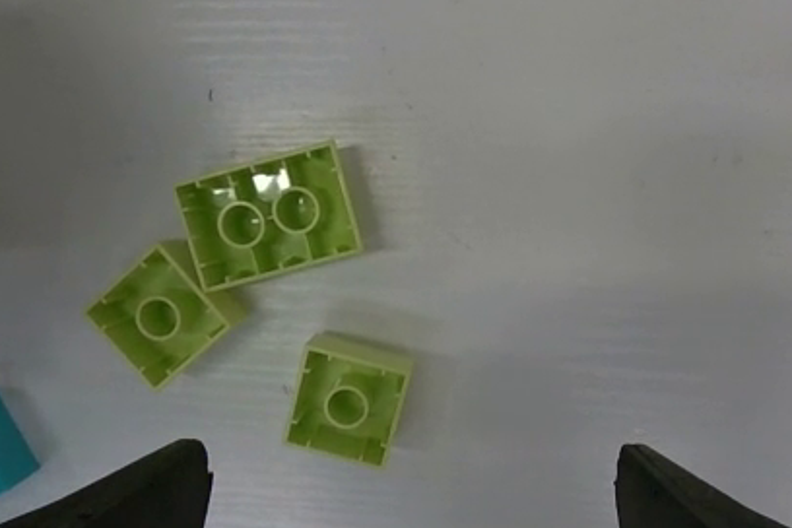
[request] Treating the picture as a map oriented with north at the top, which is further south: the lime green lego @ (276, 214) or the small lime-green plastic brick @ (156, 315)?
[reply] The small lime-green plastic brick
[request] Would pushing the lime green lego @ (276, 214) away from the small lime-green plastic brick @ (156, 315) send it rightward in this image?
[reply] Yes
[request] From the camera's view, to catch the small lime-green plastic brick @ (156, 315) before it topples sideways into the lime green lego @ (276, 214), put the support on its left or right side?
[reply] Right
[request] If this photo were turned upside down, which would then appear higher in it: the lime green lego @ (276, 214) or the small lime-green plastic brick @ (156, 315)?
[reply] The small lime-green plastic brick
